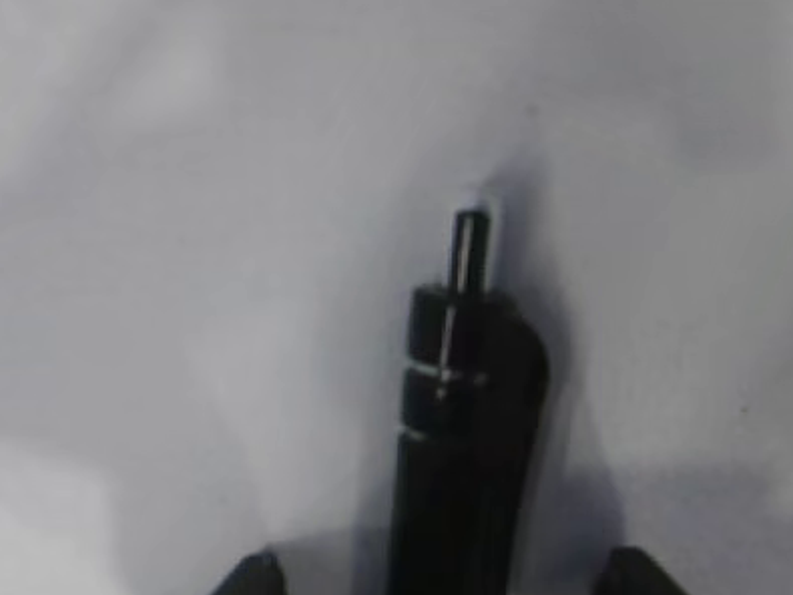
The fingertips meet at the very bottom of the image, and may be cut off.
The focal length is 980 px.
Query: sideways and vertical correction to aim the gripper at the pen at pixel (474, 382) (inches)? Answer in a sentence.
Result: The planar move that aligns the end effector with the pen is 0.2 inches to the right and 1.2 inches up.
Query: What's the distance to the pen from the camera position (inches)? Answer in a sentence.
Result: The depth of the pen is 4.1 inches.
